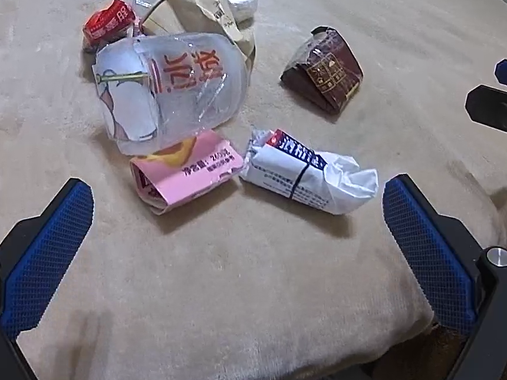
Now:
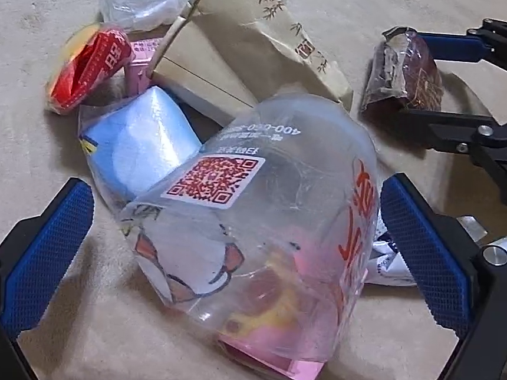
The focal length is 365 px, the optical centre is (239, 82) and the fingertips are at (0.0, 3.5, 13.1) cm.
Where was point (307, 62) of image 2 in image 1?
[219, 21]
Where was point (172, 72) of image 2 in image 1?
[152, 26]
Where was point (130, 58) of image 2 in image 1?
[133, 21]
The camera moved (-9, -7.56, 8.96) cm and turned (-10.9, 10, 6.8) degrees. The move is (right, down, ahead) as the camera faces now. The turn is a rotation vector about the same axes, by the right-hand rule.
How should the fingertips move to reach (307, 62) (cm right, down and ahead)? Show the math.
In image 1: (219, 21)
Lens distortion: small
Corrected for the turn = (219, 21) rotated by (10.9, -10, -6.8) degrees = (139, -49)
Disparity in x = 139 - 307 = -168 px
Pixels from centre = 139 - 239 = -100 px
Depth = (focal length × move right - pixels from centre × move ahead) / disparity = (365 × (-9) - (-100) × 8.96) / (-168) = (-3285 - (-896)) / (-168) = -2389 / (-168) = 14.2 cm
Right of the camera = (x - centre x) × depth / focal length = (307 - 239) × 14.2 / 365 = 2.6 cm
Down from the camera = (y - centre y) × depth / focal length = (62 - 82) × 14.2 / 365 = -0.8 cm
Offset = (right, down, depth) - fingertips = (2.6, -0.8, 14.2) - (0.0, 3.5, 13.1) = (2.6, -4.3, 1.1) cm
Would the fingertips close on that exact spot? no
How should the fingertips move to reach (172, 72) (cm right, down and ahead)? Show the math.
In image 1: (152, 26)
Lens distortion: small
Corrected for the turn = (152, 26) rotated by (10.9, -10, -6.8) degrees = (63, -38)
Disparity in y = -38 - 72 = -110 px
Pixels from centre = -38 - 82 = -120 px
Depth = (focal length × move down - pixels from centre × move ahead) / disparity = (365 × (-7.56) - (-120) × 8.96) / (-110) = (-2759.4 - (-1075.2)) / (-110) = -1684.2 / (-110) = 15.3 cm
Right of the camera = (x - centre x) × depth / focal length = (172 - 239) × 15.3 / 365 = -2.8 cm
Down from the camera = (y - centre y) × depth / focal length = (72 - 82) × 15.3 / 365 = -0.4 cm
Offset = (right, down, depth) - fingertips = (-2.8, -0.4, 15.3) - (0.0, 3.5, 13.1) = (-2.8, -3.9, 2.2) cm
Would the fingertips close on that exact spot? no
